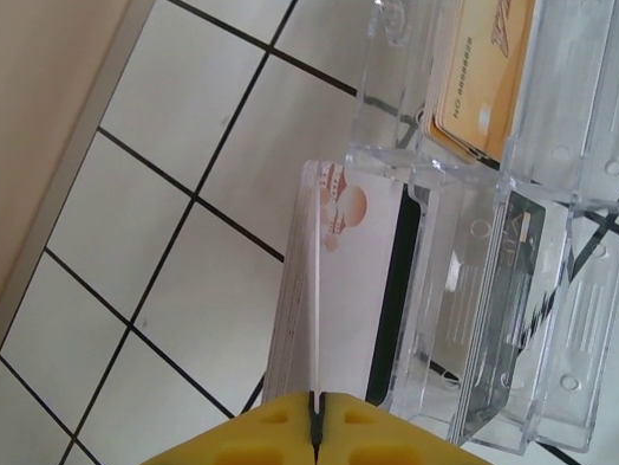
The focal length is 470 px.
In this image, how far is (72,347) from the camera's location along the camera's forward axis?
332 millimetres

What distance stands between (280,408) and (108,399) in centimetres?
28.3

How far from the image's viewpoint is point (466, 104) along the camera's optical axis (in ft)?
0.49

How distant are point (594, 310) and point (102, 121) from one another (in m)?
0.32

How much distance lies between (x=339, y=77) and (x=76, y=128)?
0.20 metres

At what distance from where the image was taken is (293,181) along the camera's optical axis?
0.27 meters

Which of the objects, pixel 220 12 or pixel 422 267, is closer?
pixel 422 267

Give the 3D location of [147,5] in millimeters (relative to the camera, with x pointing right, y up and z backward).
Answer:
(-109, 151, -315)

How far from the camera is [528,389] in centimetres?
21.4

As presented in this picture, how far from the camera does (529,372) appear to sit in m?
0.21

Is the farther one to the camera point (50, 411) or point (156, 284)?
point (50, 411)

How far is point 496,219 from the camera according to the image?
153 millimetres

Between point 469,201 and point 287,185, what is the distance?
130mm

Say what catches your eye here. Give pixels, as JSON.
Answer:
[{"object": "thin white card", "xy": [319, 271]}]

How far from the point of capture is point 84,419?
326mm

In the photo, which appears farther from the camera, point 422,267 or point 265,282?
point 265,282

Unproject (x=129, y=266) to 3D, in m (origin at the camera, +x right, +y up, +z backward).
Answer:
(-0.121, -0.023, -0.313)

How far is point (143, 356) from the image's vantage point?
306 millimetres
